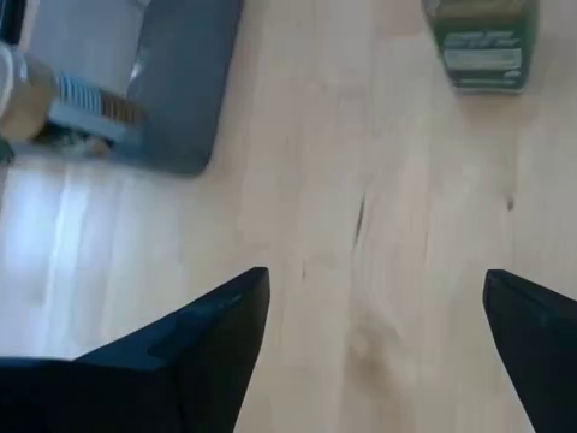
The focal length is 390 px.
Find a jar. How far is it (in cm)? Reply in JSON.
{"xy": [479, 48], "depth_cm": 18.1}
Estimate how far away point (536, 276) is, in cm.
20.3
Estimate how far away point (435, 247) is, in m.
0.227
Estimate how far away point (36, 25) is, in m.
0.300
